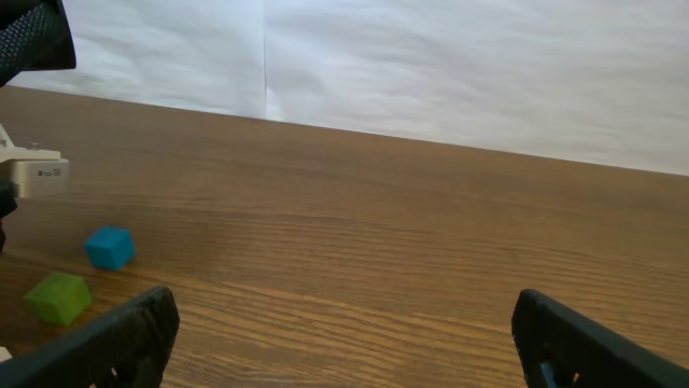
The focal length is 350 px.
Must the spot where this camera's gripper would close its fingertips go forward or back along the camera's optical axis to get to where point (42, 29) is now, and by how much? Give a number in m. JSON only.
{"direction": "forward", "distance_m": 0.052}

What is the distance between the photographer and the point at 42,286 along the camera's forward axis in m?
0.264

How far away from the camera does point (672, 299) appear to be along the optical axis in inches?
13.61

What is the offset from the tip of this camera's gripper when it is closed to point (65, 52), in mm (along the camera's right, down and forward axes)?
(-131, -99, 65)

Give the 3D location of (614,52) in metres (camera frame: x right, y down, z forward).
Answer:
(0.390, -0.209, 0.503)

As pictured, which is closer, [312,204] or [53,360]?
[53,360]

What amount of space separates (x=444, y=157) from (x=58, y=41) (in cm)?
51.0

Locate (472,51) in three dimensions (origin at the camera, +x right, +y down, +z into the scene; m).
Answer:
(0.197, -0.223, 0.534)

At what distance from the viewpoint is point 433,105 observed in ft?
1.933

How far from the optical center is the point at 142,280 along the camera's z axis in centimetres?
31.3

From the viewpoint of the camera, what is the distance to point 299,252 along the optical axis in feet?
1.186

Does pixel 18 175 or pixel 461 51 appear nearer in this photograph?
pixel 18 175

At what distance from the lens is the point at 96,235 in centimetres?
32.3

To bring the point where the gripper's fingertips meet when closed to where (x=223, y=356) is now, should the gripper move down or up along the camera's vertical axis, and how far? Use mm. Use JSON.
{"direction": "down", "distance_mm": 87}

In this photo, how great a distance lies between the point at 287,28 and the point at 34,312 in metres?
0.483

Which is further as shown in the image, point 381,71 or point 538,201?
point 381,71

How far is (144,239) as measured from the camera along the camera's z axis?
1.180 feet

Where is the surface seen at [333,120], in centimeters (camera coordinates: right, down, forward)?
(-1.7, -13.9, 63.0)

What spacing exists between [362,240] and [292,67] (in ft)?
1.152

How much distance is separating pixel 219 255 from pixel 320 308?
11.9 cm

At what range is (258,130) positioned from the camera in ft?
1.971

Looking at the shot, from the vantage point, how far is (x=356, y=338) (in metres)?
0.281

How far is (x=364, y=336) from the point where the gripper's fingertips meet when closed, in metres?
0.202

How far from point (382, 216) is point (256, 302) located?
18.7 centimetres

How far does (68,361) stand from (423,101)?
0.587 m

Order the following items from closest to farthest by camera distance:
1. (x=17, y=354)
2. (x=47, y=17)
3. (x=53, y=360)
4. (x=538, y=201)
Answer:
(x=53, y=360)
(x=47, y=17)
(x=17, y=354)
(x=538, y=201)

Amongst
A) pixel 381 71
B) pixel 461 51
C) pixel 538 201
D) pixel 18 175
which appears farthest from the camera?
pixel 381 71
